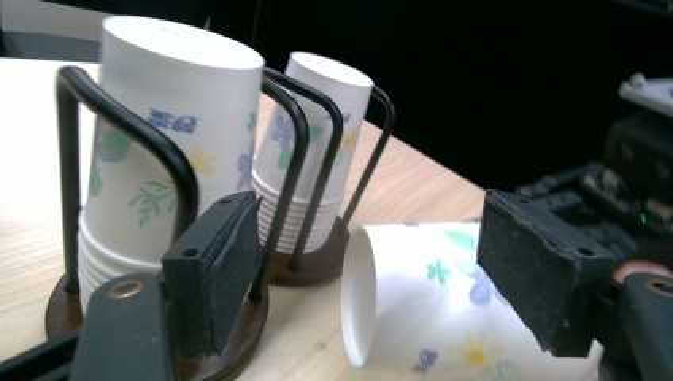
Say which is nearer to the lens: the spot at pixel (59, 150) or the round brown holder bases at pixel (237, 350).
The closer one is the spot at pixel (59, 150).
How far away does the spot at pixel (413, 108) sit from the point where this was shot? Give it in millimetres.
Approximately 1127 mm.
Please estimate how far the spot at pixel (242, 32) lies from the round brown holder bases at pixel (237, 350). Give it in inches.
roughly 58.1 in
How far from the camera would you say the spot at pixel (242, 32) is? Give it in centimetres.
I'd estimate 141.1 cm.
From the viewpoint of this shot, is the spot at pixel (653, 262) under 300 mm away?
yes
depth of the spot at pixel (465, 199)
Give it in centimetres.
I'd estimate 46.6 cm.
